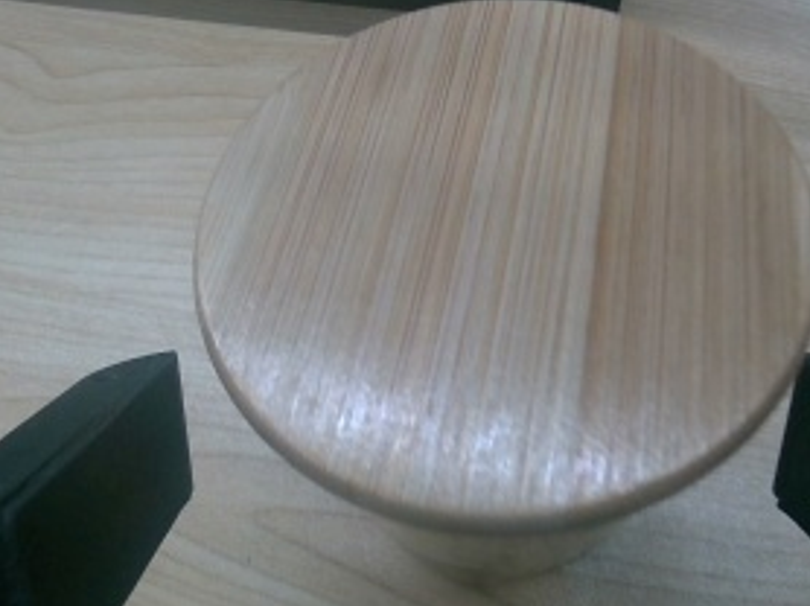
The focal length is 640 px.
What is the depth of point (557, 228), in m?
0.066
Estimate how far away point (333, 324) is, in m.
0.064
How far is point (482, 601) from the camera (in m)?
0.132
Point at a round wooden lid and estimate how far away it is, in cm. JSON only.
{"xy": [508, 257], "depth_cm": 6.5}
